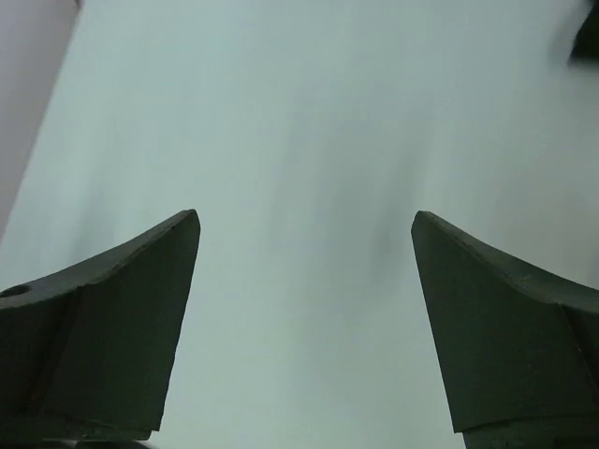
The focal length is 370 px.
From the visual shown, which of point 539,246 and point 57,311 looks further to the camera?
point 539,246

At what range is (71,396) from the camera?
0.074 m

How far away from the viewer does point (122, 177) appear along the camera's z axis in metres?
0.593

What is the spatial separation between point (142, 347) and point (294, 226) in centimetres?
36.4

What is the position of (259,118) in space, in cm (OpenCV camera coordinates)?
(-6.5, -15.9, 53.7)

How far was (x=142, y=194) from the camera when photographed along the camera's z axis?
56.7 cm

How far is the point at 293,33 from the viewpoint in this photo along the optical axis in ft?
1.858

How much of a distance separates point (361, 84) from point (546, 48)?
8.69 inches

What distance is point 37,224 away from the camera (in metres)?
0.625

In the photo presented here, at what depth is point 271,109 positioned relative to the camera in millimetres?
534

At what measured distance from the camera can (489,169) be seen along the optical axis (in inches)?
16.11

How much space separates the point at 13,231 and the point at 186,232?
0.691 meters

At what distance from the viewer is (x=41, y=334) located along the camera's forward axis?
0.066 meters

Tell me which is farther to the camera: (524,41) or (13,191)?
(13,191)

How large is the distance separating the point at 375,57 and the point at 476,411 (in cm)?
49.9

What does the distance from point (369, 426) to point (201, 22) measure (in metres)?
0.674

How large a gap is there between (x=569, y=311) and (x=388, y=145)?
0.415 m

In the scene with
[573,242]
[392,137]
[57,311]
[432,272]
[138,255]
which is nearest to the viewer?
[57,311]

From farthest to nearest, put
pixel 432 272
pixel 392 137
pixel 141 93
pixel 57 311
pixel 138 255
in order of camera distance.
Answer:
pixel 141 93
pixel 392 137
pixel 432 272
pixel 138 255
pixel 57 311

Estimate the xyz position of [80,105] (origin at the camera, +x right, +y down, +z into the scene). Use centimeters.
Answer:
(-42.6, -23.1, 68.9)

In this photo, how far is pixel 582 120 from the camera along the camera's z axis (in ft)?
1.292

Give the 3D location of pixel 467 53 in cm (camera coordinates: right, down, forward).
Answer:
(20.8, -22.0, 46.1)

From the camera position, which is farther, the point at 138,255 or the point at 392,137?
the point at 392,137
